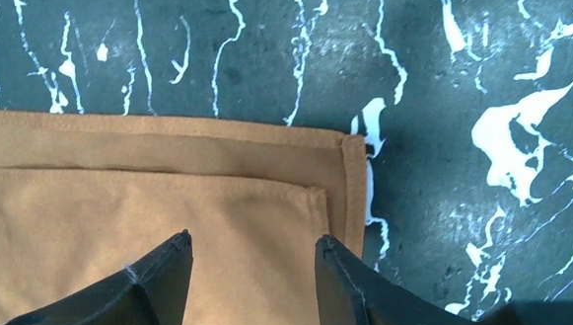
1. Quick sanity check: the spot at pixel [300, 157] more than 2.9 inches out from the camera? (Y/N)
Y
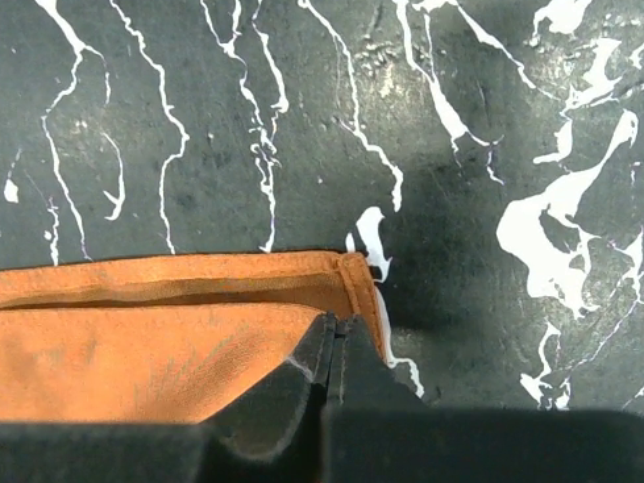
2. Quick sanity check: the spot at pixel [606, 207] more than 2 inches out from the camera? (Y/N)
Y
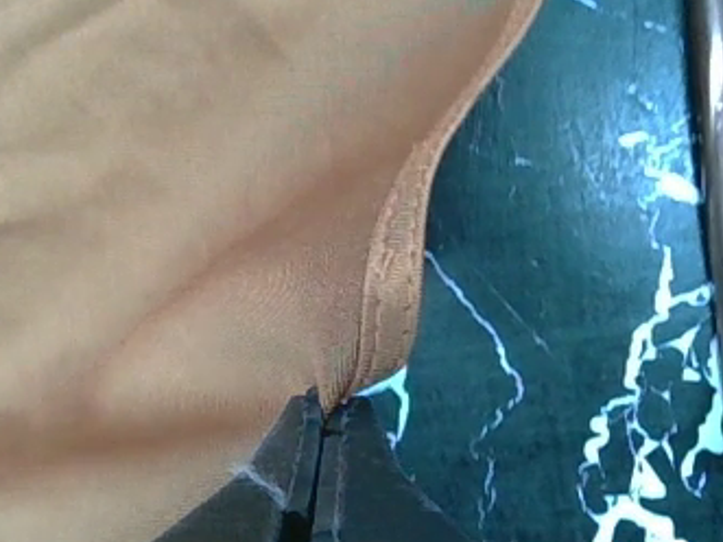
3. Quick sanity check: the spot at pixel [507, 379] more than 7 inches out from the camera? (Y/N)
Y
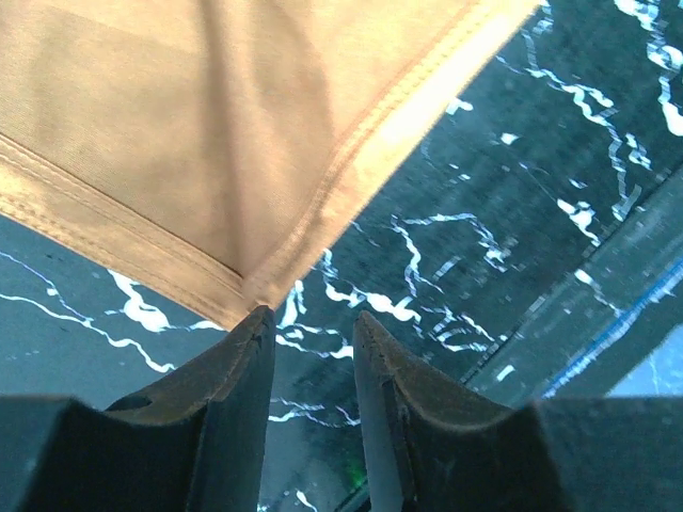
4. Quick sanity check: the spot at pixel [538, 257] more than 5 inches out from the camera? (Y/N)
Y
